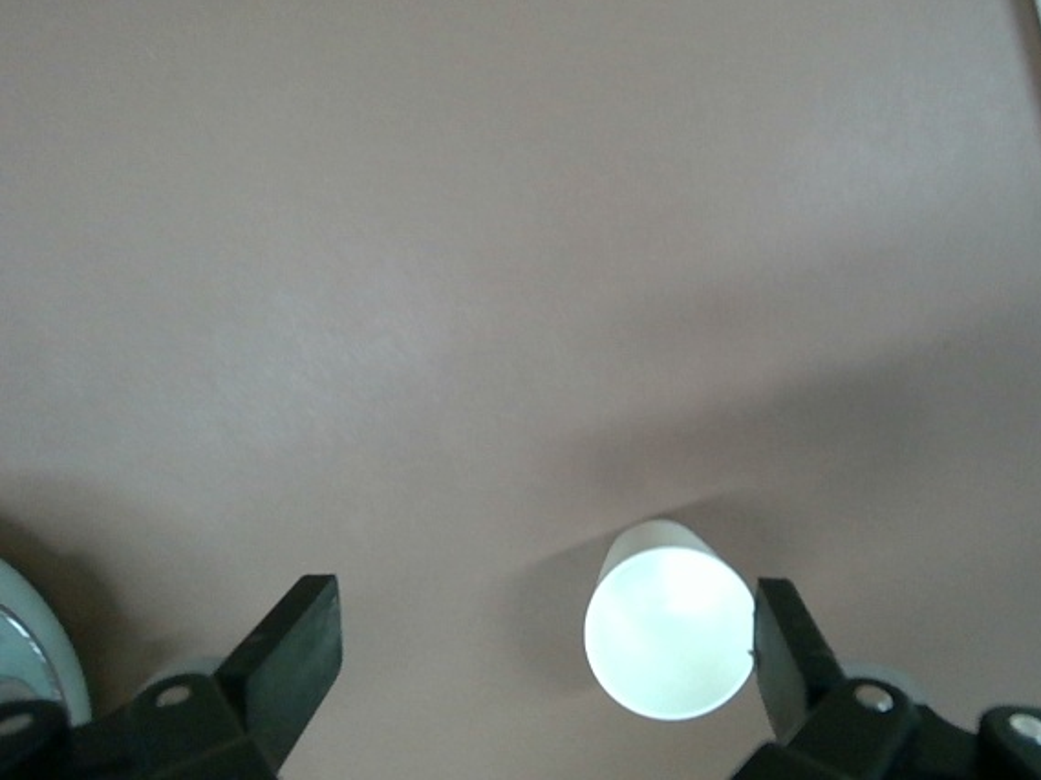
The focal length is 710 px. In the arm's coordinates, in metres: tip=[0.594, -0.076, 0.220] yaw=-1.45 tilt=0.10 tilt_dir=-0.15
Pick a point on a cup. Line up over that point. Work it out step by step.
Cup: at (670, 645)
Going straight down, the gripper lands at: (562, 465)
Gap right in the image ≈ 0.048 m
Gap up in the image ≈ -0.069 m
Image right, in the arm's axes = (cos(yaw), sin(yaw)) = (cos(-1.45), sin(-1.45)) = (0.121, -0.993)
Image up, in the arm's axes = (-sin(yaw), cos(yaw)) = (0.993, 0.121)
Move = gap right × image right + gap up × image up = 0.048 × (0.121, -0.993) + (-0.069) × (0.993, 0.121) = (-0.063, -0.056) m
Target = tip + move = (0.594, -0.076) + (-0.063, -0.056) = (0.531, -0.132) m
Distance to move = √((-0.063)² + (-0.056)²) = 0.084 m
Lined up before the move (within 0.02 m)? 0.084 ≥ 0.02, so no
